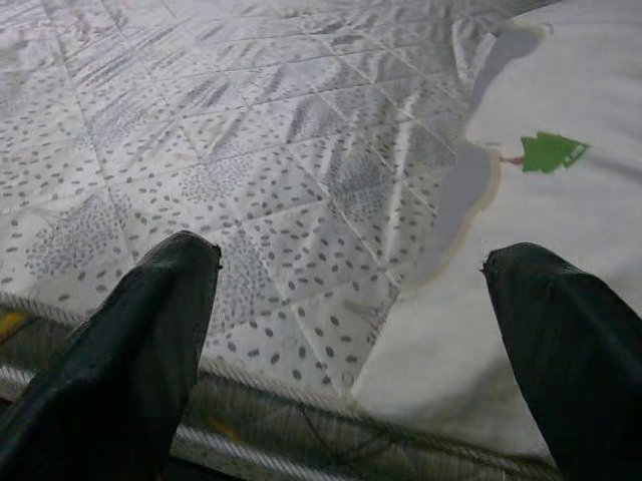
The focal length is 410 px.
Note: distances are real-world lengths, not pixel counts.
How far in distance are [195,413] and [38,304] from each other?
14.9cm

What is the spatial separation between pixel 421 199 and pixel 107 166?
13.17 inches

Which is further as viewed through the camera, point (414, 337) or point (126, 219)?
point (126, 219)

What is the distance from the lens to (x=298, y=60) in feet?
2.09

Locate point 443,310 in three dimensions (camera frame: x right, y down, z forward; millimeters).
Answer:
(81, 49, 269)

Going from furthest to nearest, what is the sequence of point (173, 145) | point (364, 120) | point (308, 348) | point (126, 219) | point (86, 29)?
point (86, 29), point (364, 120), point (173, 145), point (126, 219), point (308, 348)

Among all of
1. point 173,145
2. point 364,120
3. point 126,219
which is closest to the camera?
point 126,219

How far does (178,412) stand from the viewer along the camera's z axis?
78 millimetres

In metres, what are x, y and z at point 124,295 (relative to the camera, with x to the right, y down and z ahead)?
(-0.032, 0.010, 0.067)

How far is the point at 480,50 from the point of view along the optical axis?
0.58 meters

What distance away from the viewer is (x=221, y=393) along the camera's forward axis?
29.4 centimetres

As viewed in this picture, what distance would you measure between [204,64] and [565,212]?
533mm

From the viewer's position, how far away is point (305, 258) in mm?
365

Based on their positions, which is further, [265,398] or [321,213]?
[321,213]

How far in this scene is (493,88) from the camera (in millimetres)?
390

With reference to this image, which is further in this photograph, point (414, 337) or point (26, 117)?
point (26, 117)

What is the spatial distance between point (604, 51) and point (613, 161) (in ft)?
0.48

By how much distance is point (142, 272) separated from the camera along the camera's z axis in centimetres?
7.4

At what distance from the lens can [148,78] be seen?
0.56 metres

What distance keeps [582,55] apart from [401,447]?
0.35 meters

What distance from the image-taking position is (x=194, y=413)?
30.8cm

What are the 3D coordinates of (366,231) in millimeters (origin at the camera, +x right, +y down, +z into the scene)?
(45, -3, 398)

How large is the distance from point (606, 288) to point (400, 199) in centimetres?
36.8
